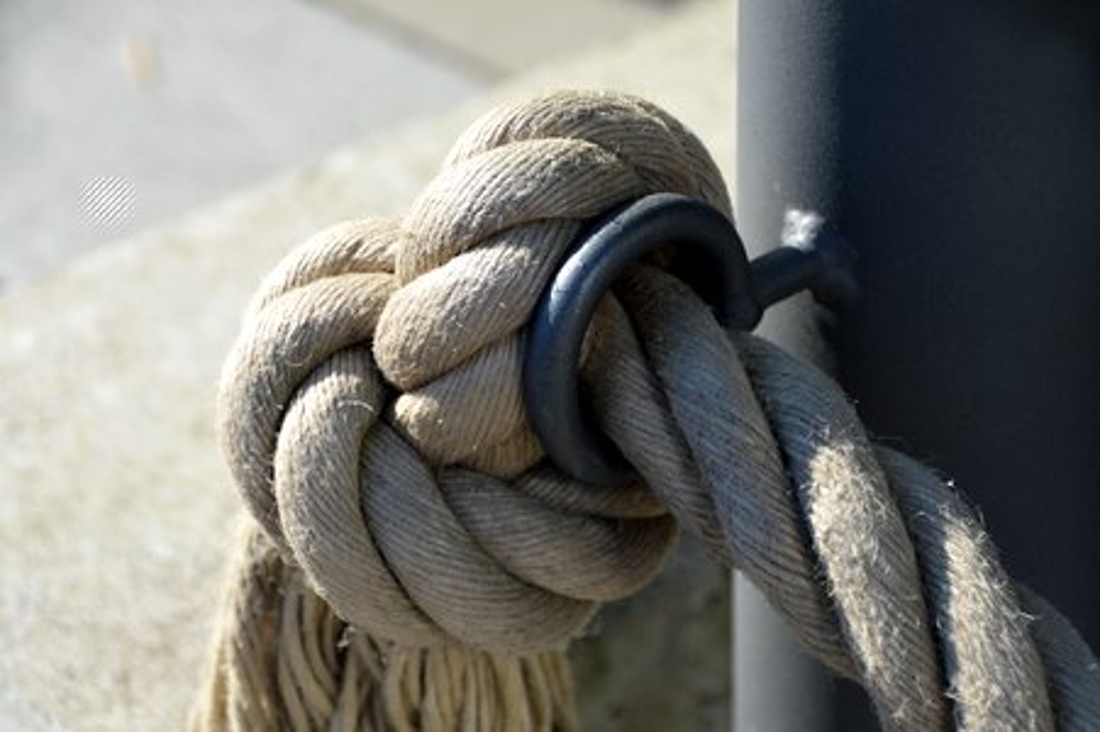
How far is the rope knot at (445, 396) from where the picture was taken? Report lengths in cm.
78.9 cm
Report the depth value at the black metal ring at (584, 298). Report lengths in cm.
77.7 cm
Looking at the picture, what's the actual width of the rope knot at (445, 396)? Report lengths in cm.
11.3 cm
